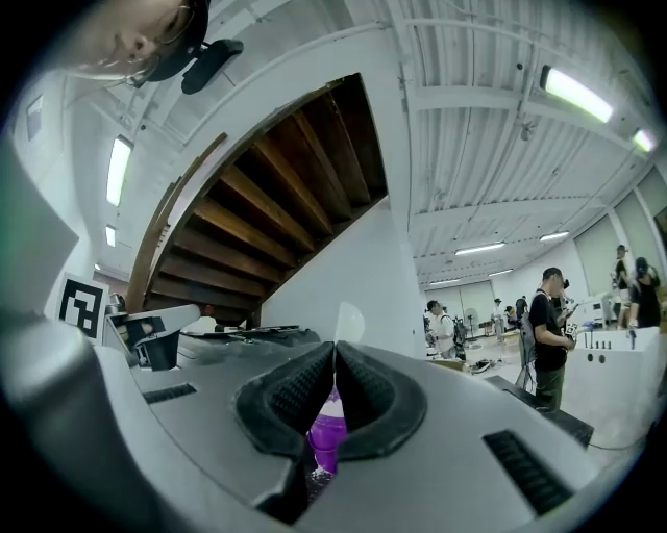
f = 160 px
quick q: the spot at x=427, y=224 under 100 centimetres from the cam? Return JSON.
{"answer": false}

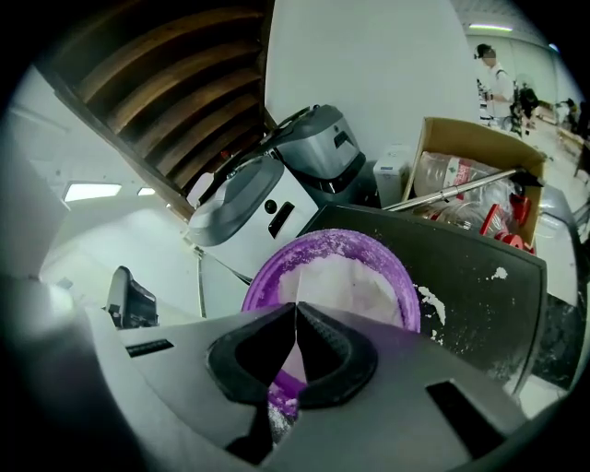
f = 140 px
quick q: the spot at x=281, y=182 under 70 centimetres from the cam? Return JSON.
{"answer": true}

